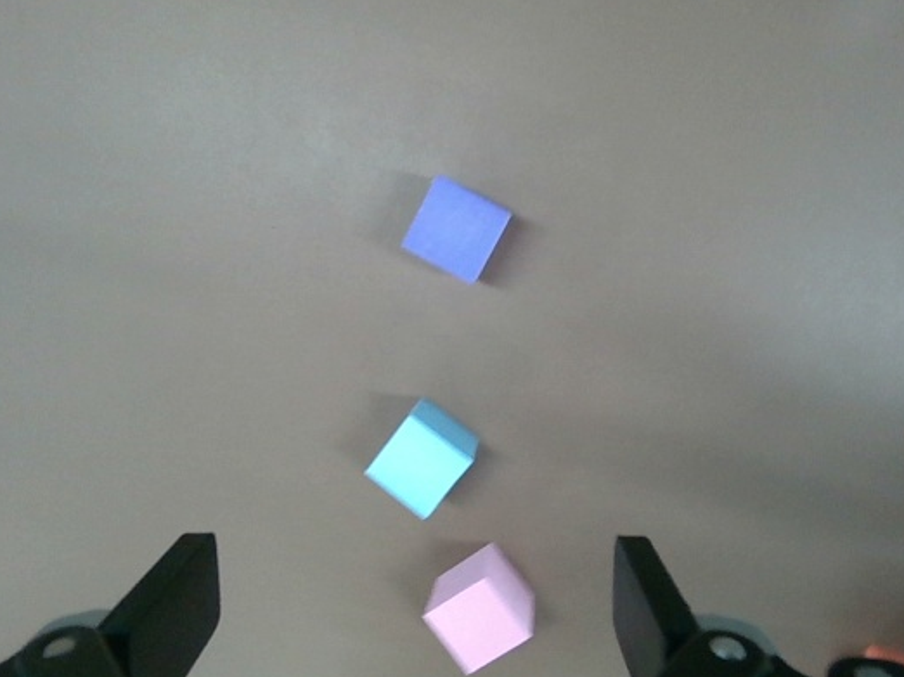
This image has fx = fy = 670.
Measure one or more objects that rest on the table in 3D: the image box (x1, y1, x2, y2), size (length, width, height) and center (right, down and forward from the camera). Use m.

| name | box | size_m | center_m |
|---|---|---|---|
| blue cube | [365, 400, 478, 519] | [0.070, 0.061, 0.059] | [-0.020, 0.092, 0.551] |
| pink cube | [423, 544, 533, 674] | [0.073, 0.069, 0.063] | [0.025, 0.216, 0.562] |

